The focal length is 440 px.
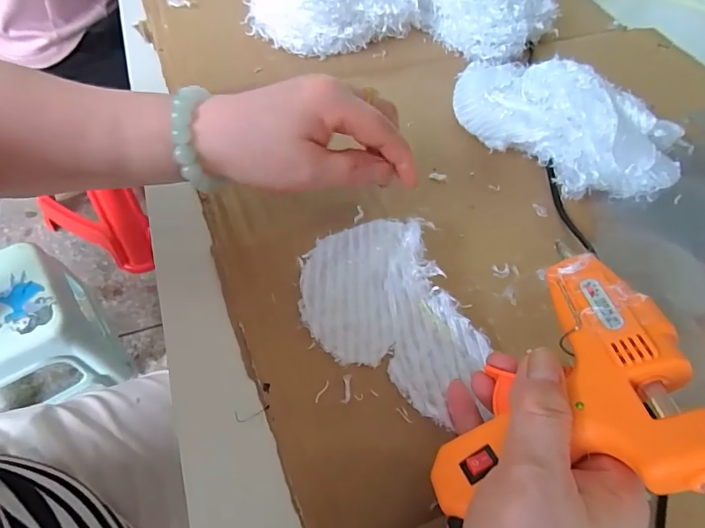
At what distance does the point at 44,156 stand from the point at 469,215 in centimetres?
26.4

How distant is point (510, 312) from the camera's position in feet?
0.919

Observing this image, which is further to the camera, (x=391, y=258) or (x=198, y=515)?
(x=198, y=515)

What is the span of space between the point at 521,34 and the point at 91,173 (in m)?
0.398

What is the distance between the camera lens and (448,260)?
0.296 meters

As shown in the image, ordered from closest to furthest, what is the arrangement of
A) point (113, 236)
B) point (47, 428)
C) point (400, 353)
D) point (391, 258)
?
point (400, 353), point (391, 258), point (47, 428), point (113, 236)

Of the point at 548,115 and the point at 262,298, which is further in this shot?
the point at 548,115

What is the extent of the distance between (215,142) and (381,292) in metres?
0.128

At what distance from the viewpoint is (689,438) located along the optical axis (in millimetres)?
152

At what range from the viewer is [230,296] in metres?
0.268

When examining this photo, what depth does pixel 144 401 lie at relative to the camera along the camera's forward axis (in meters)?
0.413

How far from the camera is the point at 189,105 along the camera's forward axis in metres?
0.230

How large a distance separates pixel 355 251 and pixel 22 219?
1.331m

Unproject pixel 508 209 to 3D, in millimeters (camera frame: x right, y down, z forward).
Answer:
(118, -41, 333)

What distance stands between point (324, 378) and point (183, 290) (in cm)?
28.7

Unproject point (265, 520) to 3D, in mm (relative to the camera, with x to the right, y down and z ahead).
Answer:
(-85, 253, 435)

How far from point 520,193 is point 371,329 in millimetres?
173

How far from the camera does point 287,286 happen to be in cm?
27.0

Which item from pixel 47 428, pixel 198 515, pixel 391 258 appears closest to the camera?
pixel 391 258

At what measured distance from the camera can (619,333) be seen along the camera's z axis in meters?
0.187

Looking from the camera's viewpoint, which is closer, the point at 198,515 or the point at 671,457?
the point at 671,457

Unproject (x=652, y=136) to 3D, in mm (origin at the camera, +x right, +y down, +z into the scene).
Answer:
(236, -100, 347)

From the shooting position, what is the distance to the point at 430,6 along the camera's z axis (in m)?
0.459
